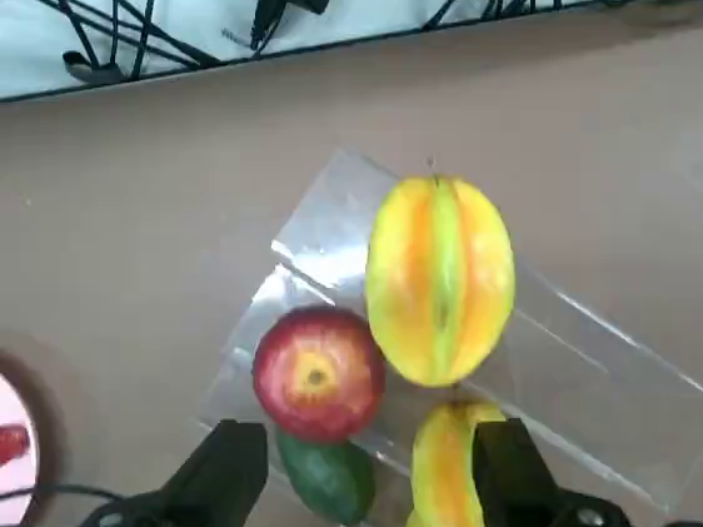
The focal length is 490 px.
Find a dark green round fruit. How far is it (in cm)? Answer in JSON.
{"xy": [332, 476], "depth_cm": 34.1}
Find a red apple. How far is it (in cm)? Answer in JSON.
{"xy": [318, 366], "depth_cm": 26.4}
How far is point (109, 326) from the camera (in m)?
0.41
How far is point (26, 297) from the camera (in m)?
0.40
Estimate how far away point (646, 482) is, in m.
0.33
